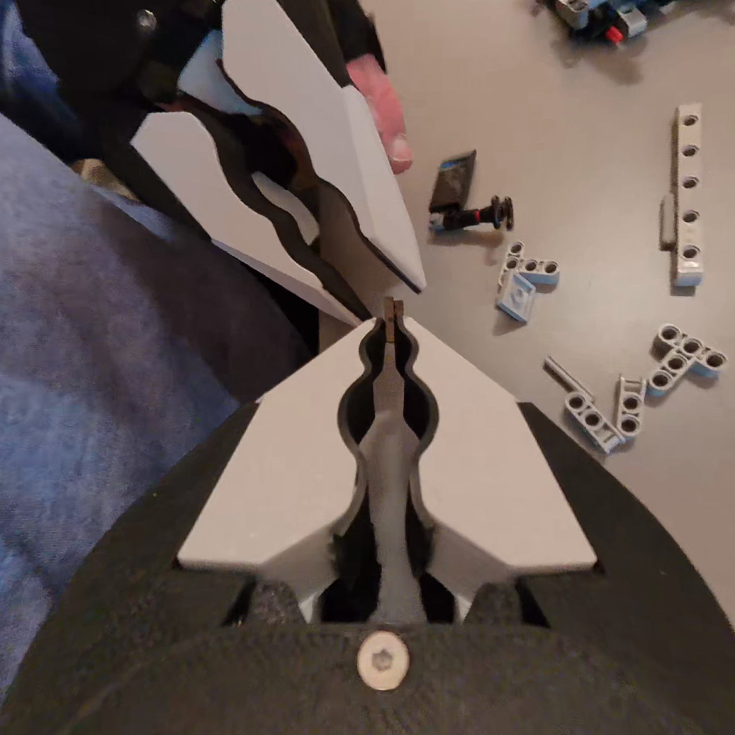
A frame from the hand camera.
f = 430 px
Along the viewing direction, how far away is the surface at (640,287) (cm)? About 16.6 centimetres.
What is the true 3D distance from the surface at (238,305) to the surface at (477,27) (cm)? It comes to 21.6 centimetres.
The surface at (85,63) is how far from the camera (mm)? 143 millimetres from the camera.
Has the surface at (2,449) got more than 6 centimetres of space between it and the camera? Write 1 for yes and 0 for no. 1
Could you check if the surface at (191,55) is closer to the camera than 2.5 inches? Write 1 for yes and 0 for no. 0
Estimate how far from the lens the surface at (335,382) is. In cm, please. I'd say 10.1 centimetres.
